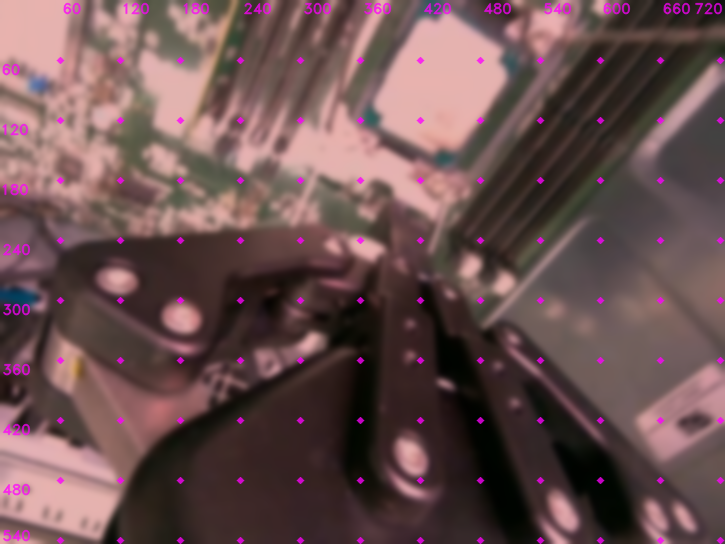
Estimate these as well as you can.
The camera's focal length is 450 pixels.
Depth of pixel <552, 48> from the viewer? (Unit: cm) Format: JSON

{"result_cm": 17.7}

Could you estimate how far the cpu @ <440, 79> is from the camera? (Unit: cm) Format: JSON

{"result_cm": 17.8}

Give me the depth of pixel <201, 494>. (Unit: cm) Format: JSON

{"result_cm": 5.1}

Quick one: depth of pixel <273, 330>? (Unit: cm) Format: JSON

{"result_cm": 10.9}

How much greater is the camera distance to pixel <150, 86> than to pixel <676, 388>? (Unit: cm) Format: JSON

{"result_cm": 5.1}

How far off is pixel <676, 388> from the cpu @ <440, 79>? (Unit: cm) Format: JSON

{"result_cm": 13.7}

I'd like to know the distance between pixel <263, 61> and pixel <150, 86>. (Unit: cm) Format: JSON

{"result_cm": 5.2}

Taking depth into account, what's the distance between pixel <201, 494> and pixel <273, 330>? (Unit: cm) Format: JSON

{"result_cm": 5.9}

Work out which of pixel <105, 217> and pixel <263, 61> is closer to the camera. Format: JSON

{"result": "pixel <263, 61>"}

